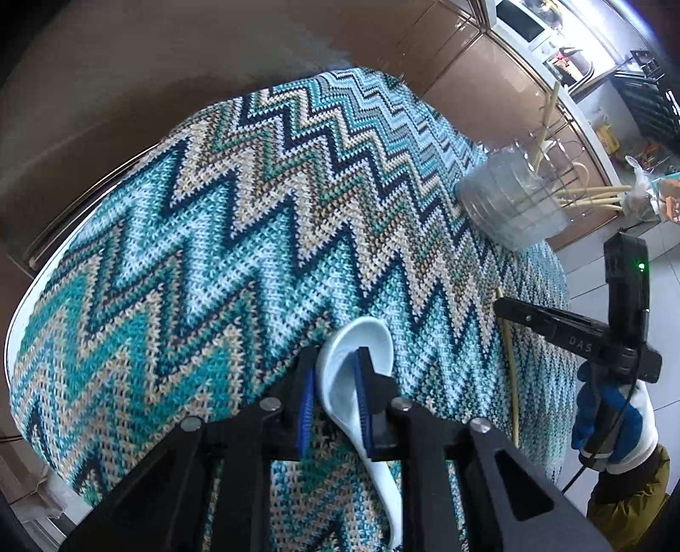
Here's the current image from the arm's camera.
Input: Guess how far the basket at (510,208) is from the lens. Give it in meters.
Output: The camera is 0.206m from the basket at (510,208).
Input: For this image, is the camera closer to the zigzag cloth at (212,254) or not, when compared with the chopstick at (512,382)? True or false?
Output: True.
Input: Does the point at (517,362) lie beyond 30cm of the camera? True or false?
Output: False.
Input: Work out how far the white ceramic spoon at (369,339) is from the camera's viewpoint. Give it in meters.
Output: Approximately 0.125m.
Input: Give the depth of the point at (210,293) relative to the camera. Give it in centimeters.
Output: Approximately 10.9cm.
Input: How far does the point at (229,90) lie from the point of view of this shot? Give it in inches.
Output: I'd estimate 6.4in.
